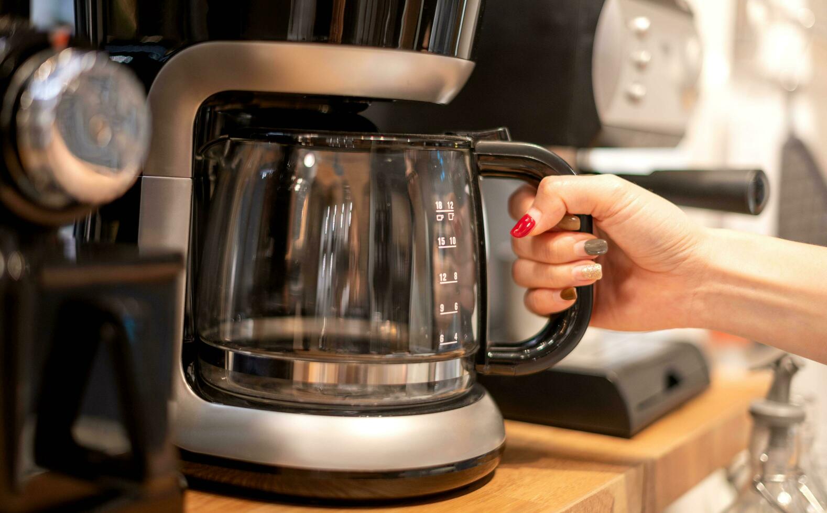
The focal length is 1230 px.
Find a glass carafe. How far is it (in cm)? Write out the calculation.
Pixel: (356, 267)
Endpoints: (201, 270), (588, 290)
Size in pixels = sqrt((588 - 201)^2 + (290 - 270)^2) = 388 px
Real size: about 20.1 cm
Distance from the camera = focal length * real size / size in pixels = 1230 * 20.1 / 388 = 63.7 cm
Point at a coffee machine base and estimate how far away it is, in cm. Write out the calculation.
Pixel: (340, 449)
Endpoints: (177, 442), (502, 449)
Size in pixels = sqrt((502 - 177)^2 + (449 - 442)^2) = 325 px
Real size: about 16.1 cm
Distance from the camera = focal length * real size / size in pixels = 1230 * 16.1 / 325 = 60.9 cm
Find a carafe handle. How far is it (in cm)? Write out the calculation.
Pixel: (558, 322)
Endpoints: (520, 142), (536, 370)
Size in pixels = sqrt((536 - 520)^2 + (370 - 142)^2) = 229 px
Real size: about 12.6 cm
Distance from the camera = focal length * real size / size in pixels = 1230 * 12.6 / 229 = 67.7 cm
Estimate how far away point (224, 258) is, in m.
0.65
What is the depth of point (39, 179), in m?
0.47
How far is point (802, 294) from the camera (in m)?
0.75
